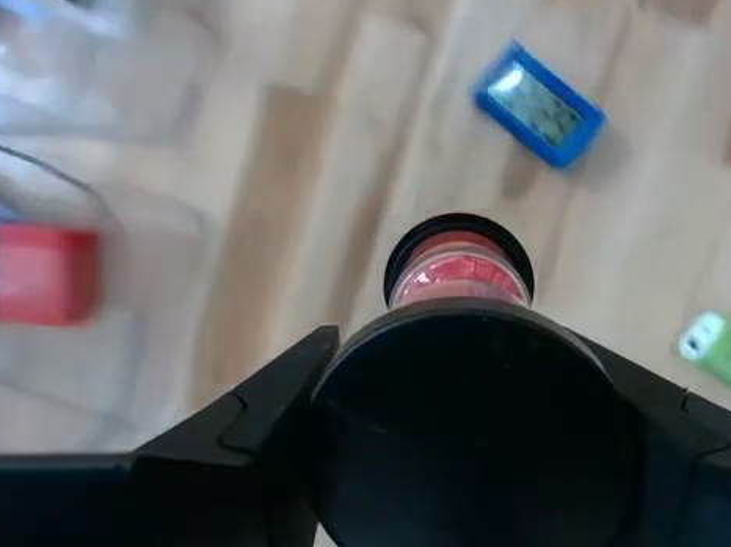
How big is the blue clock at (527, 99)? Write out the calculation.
Real size ≈ 6.3 cm
Opposite edges: (490, 69), (585, 146)
Apparent size = √((585 - 490)² + (146 - 69)²) = 122 px
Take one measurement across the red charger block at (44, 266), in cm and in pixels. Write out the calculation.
Real size ≈ 5.5 cm
Opposite edges: (44, 226), (44, 325)
Apparent size = 325 - 226 = 99 px
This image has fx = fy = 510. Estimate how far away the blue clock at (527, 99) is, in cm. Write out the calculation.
Distance = focal length · real size / apparent size = 510 · 6.3 / 122 = 26.3 cm
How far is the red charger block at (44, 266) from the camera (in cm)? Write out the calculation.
Distance = focal length · real size / apparent size = 510 · 5.5 / 99 = 28.3 cm
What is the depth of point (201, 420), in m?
0.067
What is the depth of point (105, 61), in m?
0.295
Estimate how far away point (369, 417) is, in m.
0.068
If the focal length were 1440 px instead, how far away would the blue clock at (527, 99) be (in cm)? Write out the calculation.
Distance = focal length · real size / apparent size = 1440 · 6.3 / 122 = 74.4 cm
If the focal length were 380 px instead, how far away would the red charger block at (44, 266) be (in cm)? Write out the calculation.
Distance = focal length · real size / apparent size = 380 · 5.5 / 99 = 21.1 cm
